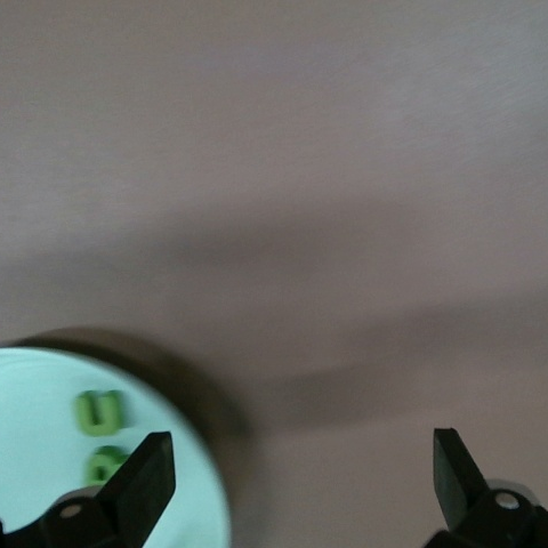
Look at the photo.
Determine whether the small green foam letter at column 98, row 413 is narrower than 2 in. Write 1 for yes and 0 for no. 1
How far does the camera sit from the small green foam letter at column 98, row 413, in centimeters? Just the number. 23.9
